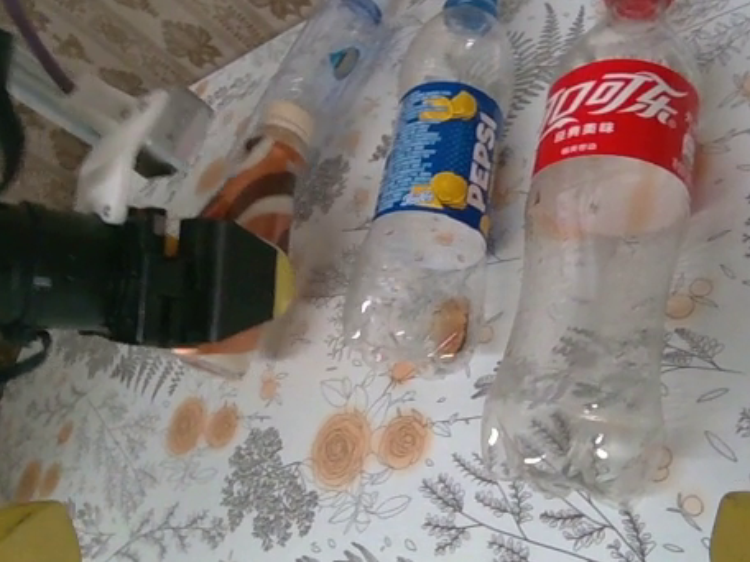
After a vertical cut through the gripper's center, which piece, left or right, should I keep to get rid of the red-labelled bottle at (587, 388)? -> Left
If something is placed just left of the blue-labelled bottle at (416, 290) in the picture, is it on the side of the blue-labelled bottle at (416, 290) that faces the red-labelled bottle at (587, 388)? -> No
